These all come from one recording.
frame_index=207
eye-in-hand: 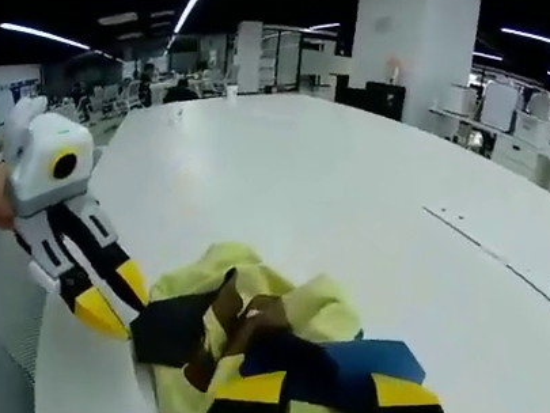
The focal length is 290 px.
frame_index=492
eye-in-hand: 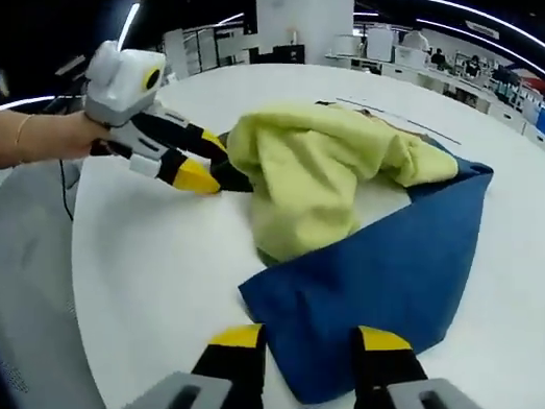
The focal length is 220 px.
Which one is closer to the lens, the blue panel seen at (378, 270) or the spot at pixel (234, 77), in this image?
the blue panel seen at (378, 270)
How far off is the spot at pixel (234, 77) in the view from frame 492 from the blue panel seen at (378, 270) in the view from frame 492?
977 millimeters
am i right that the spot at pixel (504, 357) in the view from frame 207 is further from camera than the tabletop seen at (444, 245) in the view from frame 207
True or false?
false
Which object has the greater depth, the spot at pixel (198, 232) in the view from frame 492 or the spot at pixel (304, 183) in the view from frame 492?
the spot at pixel (198, 232) in the view from frame 492
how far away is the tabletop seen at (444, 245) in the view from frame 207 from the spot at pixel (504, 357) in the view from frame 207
186 millimeters
